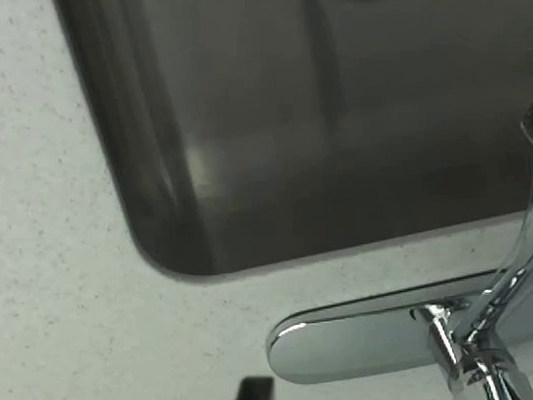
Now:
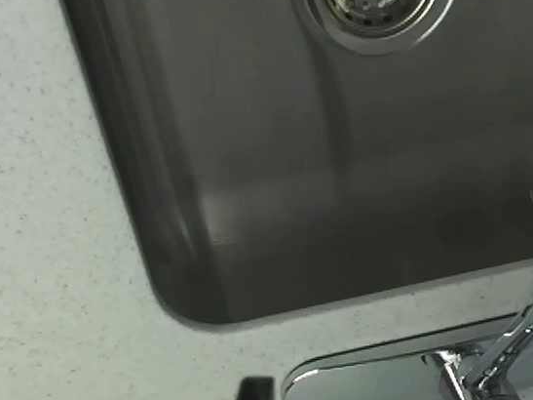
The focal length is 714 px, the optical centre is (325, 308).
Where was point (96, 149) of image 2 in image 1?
[70, 86]
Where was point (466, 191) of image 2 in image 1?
[458, 145]
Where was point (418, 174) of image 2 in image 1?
[409, 127]
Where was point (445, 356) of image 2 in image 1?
[434, 310]
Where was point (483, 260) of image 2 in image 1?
[475, 212]
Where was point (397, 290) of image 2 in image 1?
[385, 242]
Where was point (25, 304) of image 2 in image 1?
[0, 251]
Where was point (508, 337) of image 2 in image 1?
[496, 286]
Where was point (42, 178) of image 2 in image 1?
[14, 116]
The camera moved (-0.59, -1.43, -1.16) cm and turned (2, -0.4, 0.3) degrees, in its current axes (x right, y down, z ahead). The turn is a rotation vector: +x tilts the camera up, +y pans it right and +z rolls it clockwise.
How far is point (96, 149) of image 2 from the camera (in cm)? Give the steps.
Same point in image 1: (70, 86)
Lens distortion: small
With the camera's turn undone = (70, 86) rotated by (-2, 0.4, -0.3) degrees = (77, 115)
Disparity in y = 115 - 149 = -34 px
Pixels from centre = 115 - 308 = -193 px
Depth = (focal length · move down - pixels from centre · move ahead) / disparity = (714 · (-1.43) - (-193) · (-1.16)) / (-34) = (-1021.02 - 223.88) / (-34) = -1244.9 / (-34) = 36.6 cm
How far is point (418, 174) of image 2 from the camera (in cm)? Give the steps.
Same point in image 1: (409, 127)
Lens distortion: small
With the camera's turn undone = (409, 127) rotated by (-2, 0.4, -0.3) degrees = (412, 153)
Disparity in y = 153 - 174 = -21 px
Pixels from centre = 153 - 308 = -155 px
Depth = (focal length · move down - pixels from centre · move ahead) / disparity = (714 · (-1.43) - (-155) · (-1.16)) / (-21) = (-1021.02 - 179.8) / (-21) = -1200.82 / (-21) = 57.2 cm
